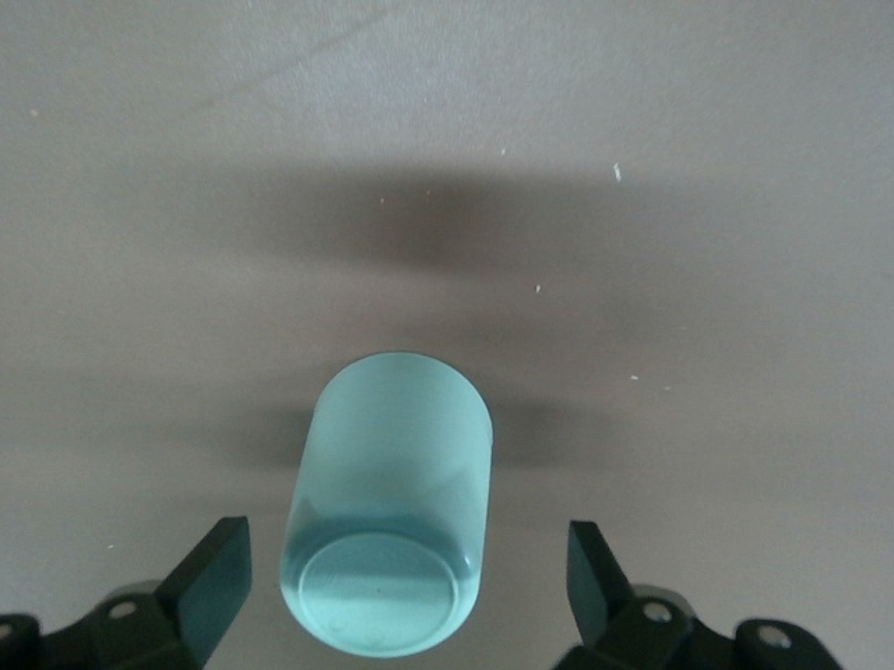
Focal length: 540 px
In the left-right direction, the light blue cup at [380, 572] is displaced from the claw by 0.8 centimeters to the left.
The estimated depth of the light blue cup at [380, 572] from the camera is 14.2 centimeters.
